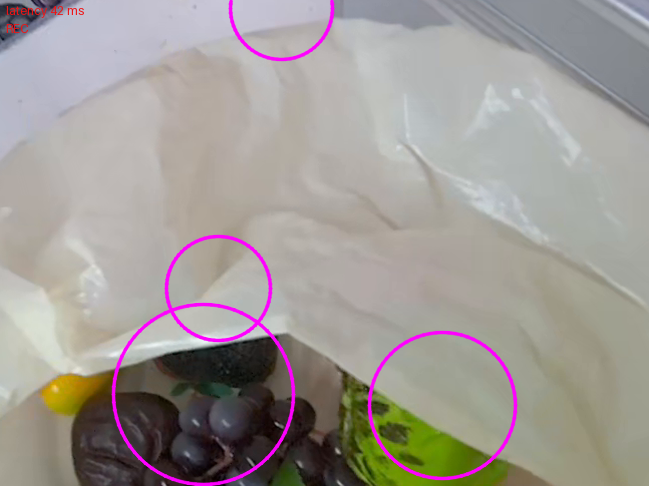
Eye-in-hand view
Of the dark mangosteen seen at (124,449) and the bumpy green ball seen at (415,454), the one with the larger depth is the dark mangosteen.
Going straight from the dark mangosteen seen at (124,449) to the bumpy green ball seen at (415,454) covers 13.1 centimeters.
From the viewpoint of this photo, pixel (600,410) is 21.5 centimeters away.
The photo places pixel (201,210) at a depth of 22.2 centimeters.
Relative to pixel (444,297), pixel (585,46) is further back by 10.5 centimeters.
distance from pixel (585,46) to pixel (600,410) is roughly 14.3 centimeters
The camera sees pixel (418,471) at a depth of 26.2 centimeters.
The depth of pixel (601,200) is 22.5 centimeters.
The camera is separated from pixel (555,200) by 23.9 centimeters.
